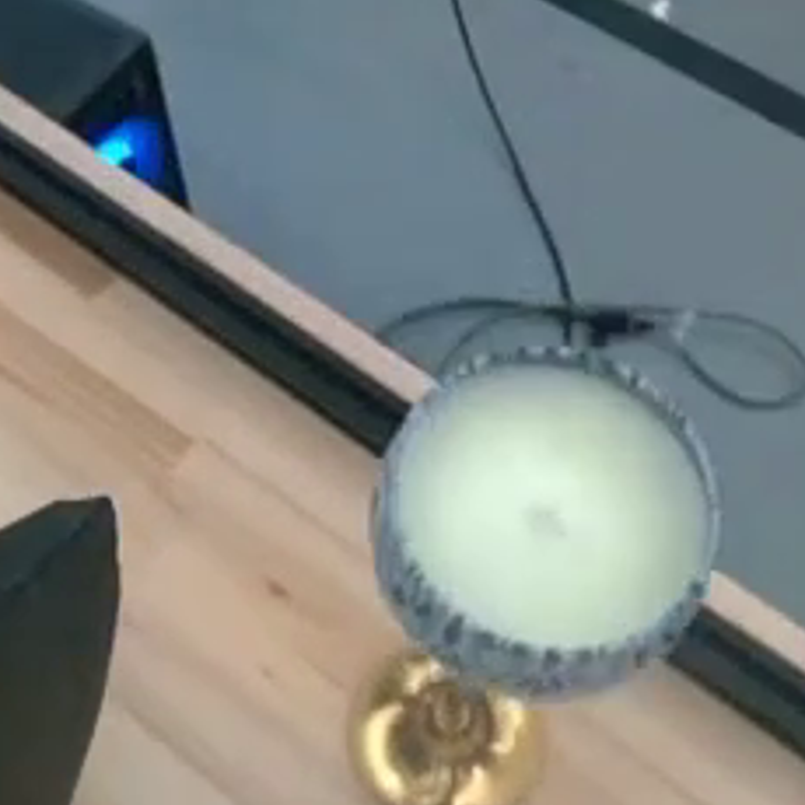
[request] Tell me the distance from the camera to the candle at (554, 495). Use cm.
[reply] approximately 20.1 centimeters
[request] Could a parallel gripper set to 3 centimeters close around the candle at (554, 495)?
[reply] no
